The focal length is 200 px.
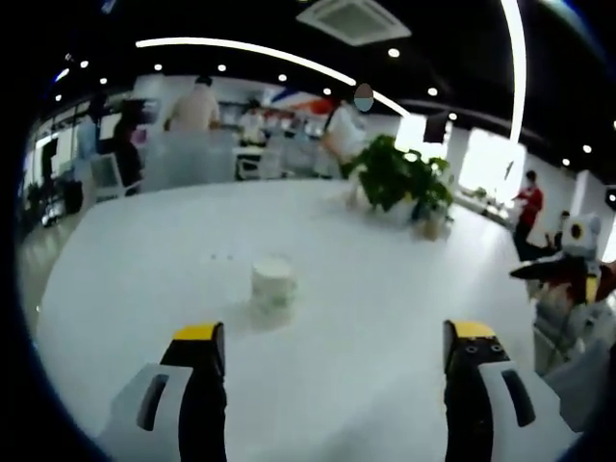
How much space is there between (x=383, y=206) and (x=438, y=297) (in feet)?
1.222

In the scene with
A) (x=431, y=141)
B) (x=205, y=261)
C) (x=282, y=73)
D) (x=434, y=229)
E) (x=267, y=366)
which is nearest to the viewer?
(x=267, y=366)

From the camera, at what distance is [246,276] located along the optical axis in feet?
1.062

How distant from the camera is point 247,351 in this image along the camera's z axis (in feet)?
0.657

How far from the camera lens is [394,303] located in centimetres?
33.1

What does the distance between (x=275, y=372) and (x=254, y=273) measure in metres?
0.117

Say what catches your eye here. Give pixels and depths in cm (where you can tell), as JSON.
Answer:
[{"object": "potted plant", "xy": [396, 178], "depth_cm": 59.3}, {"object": "upright paper cup", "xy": [272, 282], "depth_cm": 21.7}, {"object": "white table", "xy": [144, 260]}]

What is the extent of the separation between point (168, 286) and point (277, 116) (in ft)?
17.184

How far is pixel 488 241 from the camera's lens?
823mm

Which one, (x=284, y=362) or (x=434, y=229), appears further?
(x=434, y=229)

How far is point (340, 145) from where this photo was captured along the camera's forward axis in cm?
131.8

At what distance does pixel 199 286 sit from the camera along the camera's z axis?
0.272 m

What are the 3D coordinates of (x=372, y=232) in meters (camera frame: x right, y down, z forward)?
(0.126, -0.014, 0.605)

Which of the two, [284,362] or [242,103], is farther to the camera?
[242,103]

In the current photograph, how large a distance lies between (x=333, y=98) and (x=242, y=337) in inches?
247.26

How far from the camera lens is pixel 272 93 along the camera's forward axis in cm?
406.2

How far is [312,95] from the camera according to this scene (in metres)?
4.623

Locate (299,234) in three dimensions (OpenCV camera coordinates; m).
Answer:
(-0.074, -0.007, 0.507)
